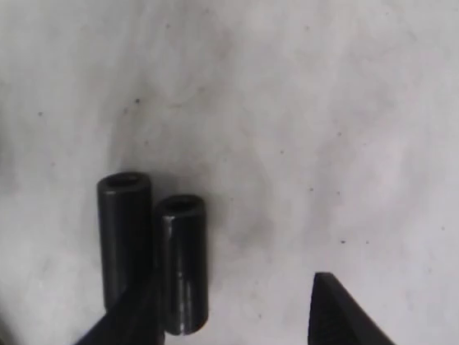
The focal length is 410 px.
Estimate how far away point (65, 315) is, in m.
0.149
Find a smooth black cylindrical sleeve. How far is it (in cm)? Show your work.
Position in the image: (180, 218)
Opposite edges: (179, 195), (183, 334)
Size in pixels = sqrt((183 - 179)^2 + (334 - 195)^2) = 139 px
Physical size ≈ 4.4 cm
Depth = focal length * physical size / size in pixels = 410 * 4.4 / 139 = 13.0 cm
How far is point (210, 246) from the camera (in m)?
0.147
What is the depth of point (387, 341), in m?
0.087
